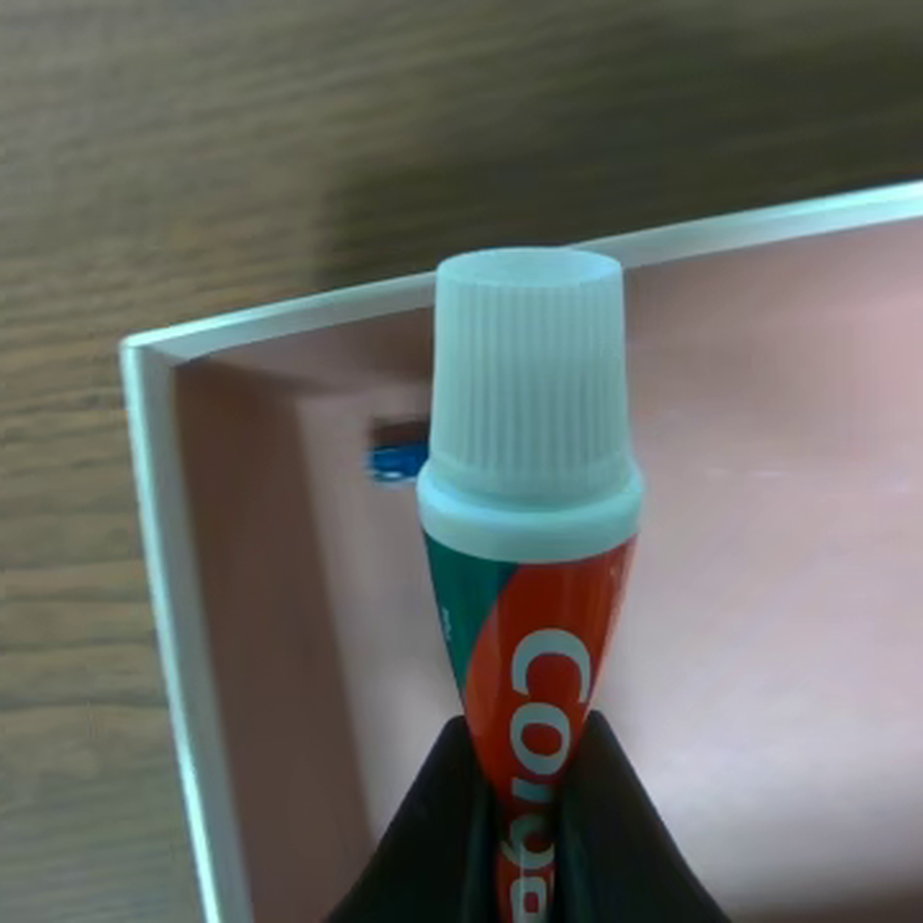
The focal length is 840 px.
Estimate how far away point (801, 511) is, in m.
0.204
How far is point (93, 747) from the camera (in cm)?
20.9
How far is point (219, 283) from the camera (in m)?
0.213
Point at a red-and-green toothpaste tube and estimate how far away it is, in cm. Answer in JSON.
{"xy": [529, 478], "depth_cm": 6.5}
